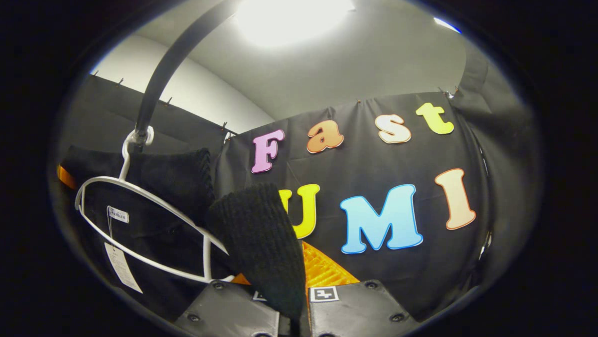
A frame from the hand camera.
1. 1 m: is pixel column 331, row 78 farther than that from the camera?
yes
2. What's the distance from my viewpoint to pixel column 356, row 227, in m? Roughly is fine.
roughly 0.58 m
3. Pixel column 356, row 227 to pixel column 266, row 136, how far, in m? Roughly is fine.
roughly 0.91 m
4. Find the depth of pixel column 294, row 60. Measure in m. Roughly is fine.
roughly 1.80 m
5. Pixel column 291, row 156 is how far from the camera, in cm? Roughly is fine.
roughly 95 cm
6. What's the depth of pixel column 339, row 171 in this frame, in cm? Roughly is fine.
roughly 76 cm
